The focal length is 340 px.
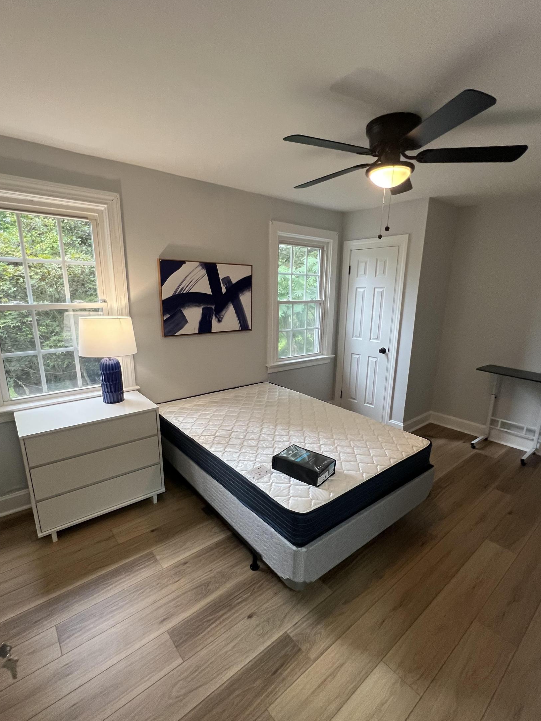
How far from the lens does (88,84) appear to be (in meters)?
1.53

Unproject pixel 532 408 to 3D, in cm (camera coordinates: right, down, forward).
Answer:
(256, 49, 332)

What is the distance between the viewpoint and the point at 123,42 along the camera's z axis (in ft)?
4.23

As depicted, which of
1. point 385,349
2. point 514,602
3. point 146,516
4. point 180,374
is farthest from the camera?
point 385,349

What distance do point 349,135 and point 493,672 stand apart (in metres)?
2.73

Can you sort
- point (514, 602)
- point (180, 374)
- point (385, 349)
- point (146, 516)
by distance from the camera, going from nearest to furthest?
point (514, 602)
point (146, 516)
point (180, 374)
point (385, 349)

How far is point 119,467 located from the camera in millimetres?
2211

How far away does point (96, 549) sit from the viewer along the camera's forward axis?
1988mm

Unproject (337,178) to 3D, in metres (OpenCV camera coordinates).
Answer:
(0.52, -1.42, 2.74)

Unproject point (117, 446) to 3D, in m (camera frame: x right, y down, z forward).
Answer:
(-1.01, 0.57, 2.19)

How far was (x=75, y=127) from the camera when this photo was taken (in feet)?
6.34

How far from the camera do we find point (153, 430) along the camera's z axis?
7.66 ft

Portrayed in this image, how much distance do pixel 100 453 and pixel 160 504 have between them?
617 millimetres

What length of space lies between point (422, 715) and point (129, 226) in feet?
10.3

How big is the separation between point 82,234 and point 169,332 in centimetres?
92

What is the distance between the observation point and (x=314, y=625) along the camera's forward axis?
154cm

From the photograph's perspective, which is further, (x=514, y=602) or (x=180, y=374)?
(x=180, y=374)

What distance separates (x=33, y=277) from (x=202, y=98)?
1560 mm

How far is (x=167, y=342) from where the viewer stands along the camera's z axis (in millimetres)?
2859

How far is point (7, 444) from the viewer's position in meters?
2.21

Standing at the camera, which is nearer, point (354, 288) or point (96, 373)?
point (96, 373)

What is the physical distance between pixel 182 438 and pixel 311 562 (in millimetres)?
1270

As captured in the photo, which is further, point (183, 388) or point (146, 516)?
point (183, 388)
